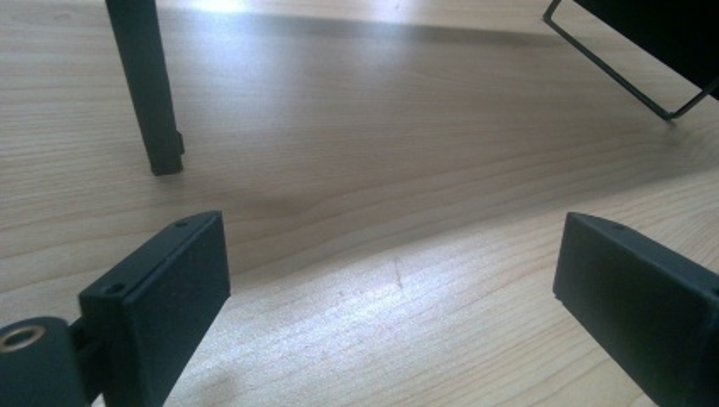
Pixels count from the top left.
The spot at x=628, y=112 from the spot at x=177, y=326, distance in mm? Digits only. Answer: 369
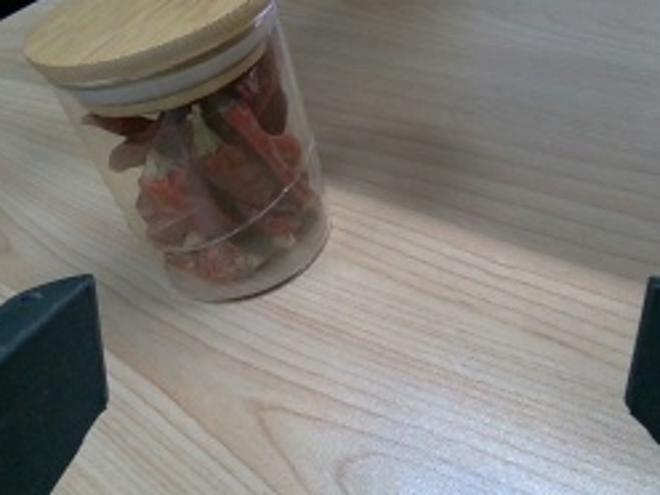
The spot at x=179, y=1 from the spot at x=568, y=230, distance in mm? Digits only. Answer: 120
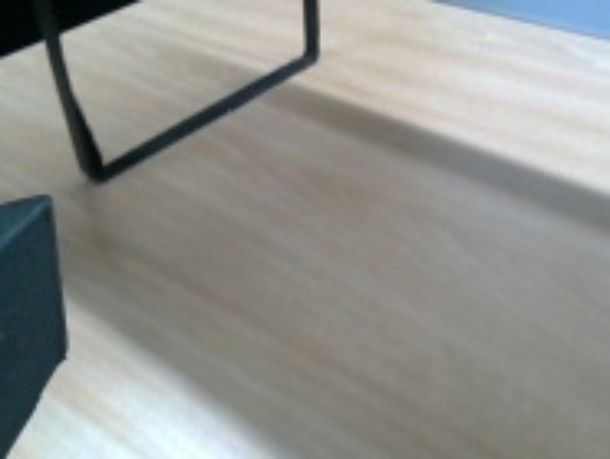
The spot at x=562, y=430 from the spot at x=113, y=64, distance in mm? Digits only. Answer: 364
